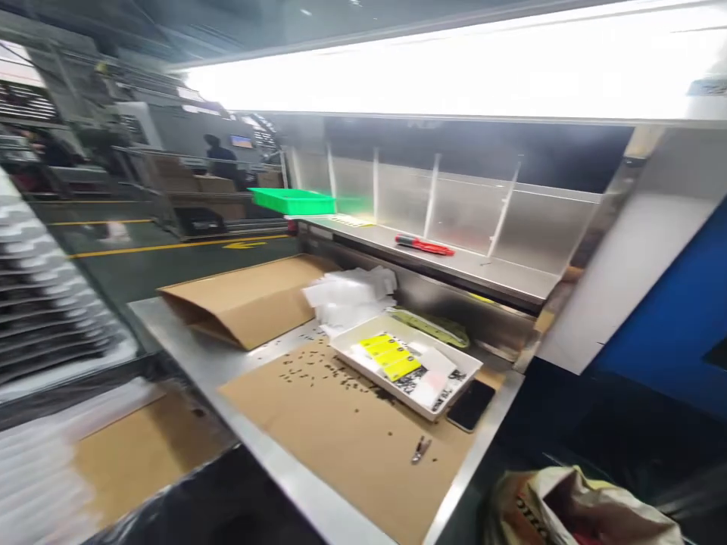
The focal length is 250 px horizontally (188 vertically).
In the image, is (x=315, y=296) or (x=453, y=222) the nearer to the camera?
(x=453, y=222)

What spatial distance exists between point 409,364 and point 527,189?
66.6 centimetres

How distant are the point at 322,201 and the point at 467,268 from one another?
59.3 cm

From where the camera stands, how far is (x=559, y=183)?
1.284 ft

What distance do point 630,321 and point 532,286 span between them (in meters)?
0.240

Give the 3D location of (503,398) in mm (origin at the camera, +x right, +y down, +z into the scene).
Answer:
(347, 439, 565)

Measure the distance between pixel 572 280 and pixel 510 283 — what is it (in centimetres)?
15.5

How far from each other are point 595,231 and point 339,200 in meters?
0.829

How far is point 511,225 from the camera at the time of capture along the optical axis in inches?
20.02

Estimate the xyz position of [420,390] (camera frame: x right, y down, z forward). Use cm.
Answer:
(13.5, 38.7, 60.6)

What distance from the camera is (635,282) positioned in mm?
349

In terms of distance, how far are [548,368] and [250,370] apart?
801 millimetres

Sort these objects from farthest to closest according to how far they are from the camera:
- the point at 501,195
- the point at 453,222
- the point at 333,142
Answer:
the point at 333,142
the point at 453,222
the point at 501,195

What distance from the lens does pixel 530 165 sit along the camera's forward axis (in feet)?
1.397

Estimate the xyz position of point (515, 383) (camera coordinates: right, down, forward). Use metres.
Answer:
(0.411, 0.424, 0.608)

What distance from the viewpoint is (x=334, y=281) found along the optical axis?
93.5 cm

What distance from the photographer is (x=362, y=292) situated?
0.897 meters

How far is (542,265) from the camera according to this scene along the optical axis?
1.590ft

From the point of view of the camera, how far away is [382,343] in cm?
79.3

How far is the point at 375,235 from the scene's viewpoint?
902 millimetres

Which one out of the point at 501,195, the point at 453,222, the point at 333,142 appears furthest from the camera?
the point at 333,142

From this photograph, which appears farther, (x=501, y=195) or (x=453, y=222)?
(x=453, y=222)
